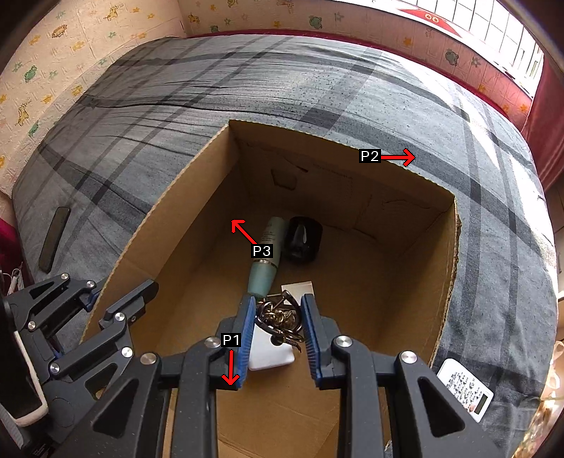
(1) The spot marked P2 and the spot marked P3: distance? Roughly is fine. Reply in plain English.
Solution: Roughly 12 inches.
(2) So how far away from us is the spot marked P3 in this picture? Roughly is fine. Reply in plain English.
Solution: I'd say 10 inches.
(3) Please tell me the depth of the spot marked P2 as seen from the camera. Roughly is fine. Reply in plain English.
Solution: I'd say 12 inches.
